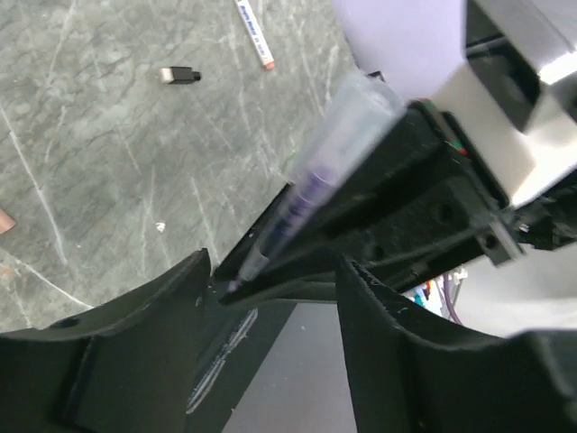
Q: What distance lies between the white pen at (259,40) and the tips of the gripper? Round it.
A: Around 34 cm to the white pen at (259,40).
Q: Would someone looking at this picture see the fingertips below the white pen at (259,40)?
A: Yes.
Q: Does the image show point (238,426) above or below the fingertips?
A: Point (238,426) appears below the fingertips in the image.
